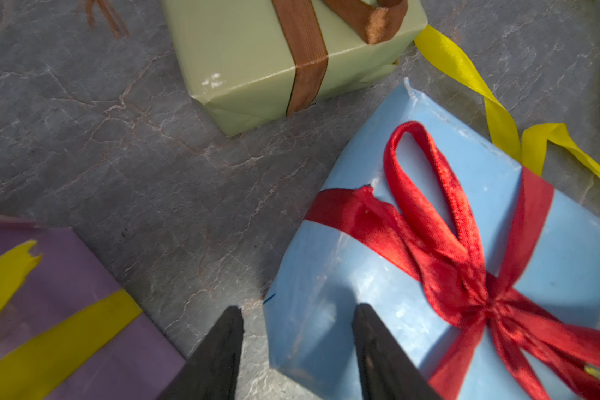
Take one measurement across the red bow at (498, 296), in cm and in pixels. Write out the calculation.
Real size: about 10.3 cm
Opposite edges: (386, 146), (562, 380)
Size in pixels = sqrt((562 - 386)^2 + (380 - 146)^2) = 293 px
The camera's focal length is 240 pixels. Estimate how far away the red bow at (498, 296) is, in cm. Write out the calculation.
Distance from the camera = focal length * real size / size in pixels = 240 * 10.3 / 293 = 8.4 cm
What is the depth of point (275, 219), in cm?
17.3
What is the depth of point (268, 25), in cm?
11.9
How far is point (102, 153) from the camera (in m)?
0.163
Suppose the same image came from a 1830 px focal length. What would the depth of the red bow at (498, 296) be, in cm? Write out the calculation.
Distance from the camera = focal length * real size / size in pixels = 1830 * 10.3 / 293 = 64.3 cm
